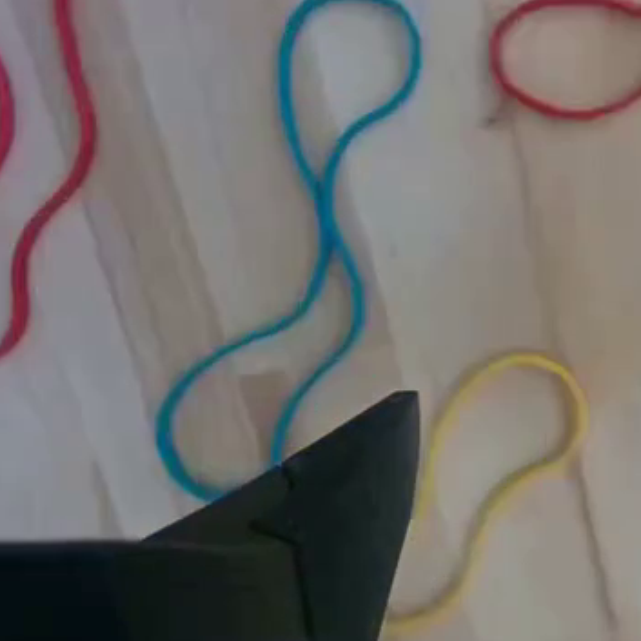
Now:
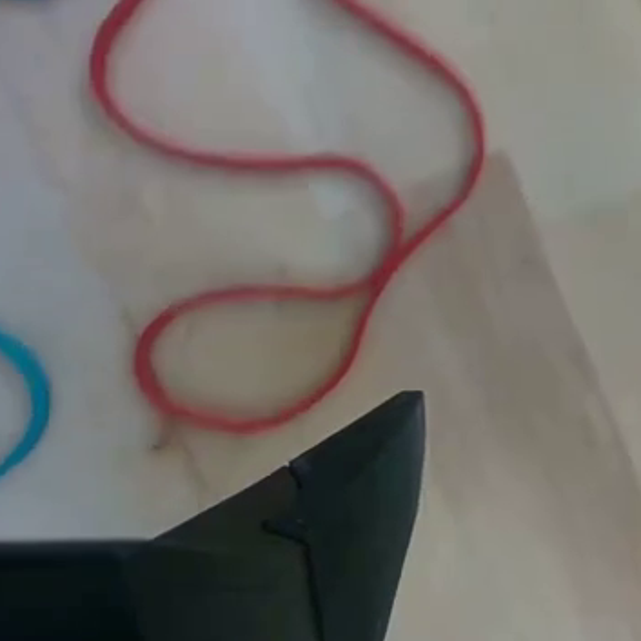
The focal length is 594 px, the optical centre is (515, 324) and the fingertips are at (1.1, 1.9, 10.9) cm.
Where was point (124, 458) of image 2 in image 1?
[463, 129]
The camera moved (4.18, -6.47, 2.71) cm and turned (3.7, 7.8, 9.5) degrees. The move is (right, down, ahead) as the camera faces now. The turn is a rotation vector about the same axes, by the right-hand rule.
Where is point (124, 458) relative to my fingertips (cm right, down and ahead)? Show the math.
Same point in image 1: (463, 129)
Lens distortion: small
With the camera's turn undone = (463, 129) rotated by (-3.7, -7.8, -9.5) degrees = (353, 184)
Parallax in y = 184 - 458 = -274 px
Pixels from centre = 184 - 324 = -140 px
Depth = (focal length * move down - pixels from centre * move ahead) / parallax = (594 * (-6.47) - (-140) * 2.71) / (-274) = (-3843.18 - (-379.4)) / (-274) = -3463.78 / (-274) = 12.6 cm
Right of the camera = (x - centre x) * depth / focal length = (124 - 515) * 12.6 / 594 = -8.3 cm
Down from the camera = (y - centre y) * depth / focal length = (458 - 324) * 12.6 / 594 = 2.8 cm
Offset = (right, down, depth) - fingertips = (-8.3, 2.8, 12.6) - (1.1, 1.9, 10.9) = (-9.4, 0.9, 1.7) cm
Between the fingers? no
